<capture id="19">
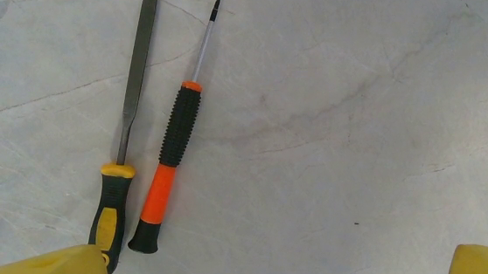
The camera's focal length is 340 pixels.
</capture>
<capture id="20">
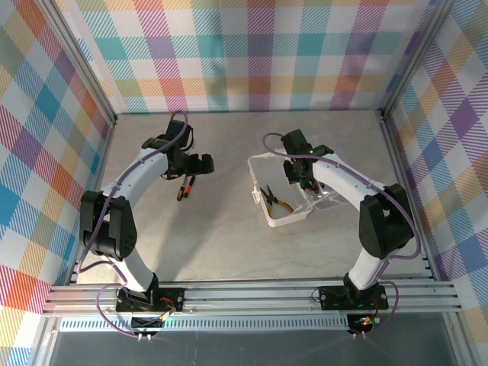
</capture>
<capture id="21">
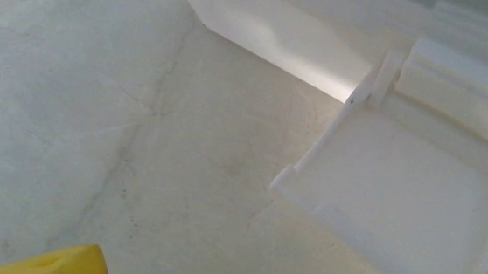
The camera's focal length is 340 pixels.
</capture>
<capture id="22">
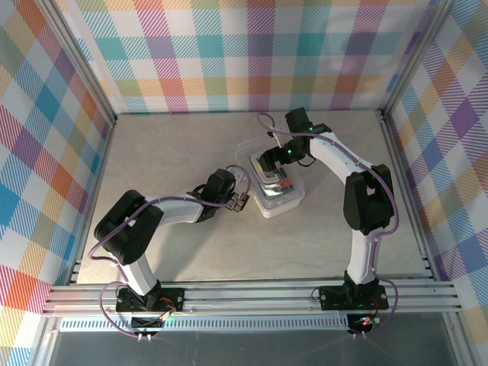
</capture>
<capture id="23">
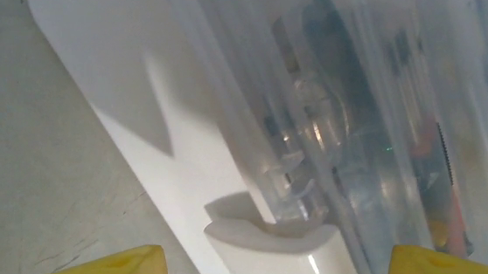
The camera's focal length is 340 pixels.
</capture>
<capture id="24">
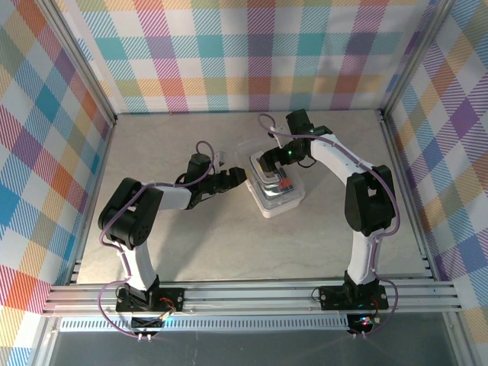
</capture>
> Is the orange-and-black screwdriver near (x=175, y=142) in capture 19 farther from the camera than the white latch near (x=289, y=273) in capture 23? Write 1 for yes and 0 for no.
1
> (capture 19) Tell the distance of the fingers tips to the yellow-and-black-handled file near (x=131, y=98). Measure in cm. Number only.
13.2
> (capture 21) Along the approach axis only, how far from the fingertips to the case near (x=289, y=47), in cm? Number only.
5.6
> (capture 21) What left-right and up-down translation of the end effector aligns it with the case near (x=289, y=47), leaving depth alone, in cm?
right by 0.5 and up by 4.7
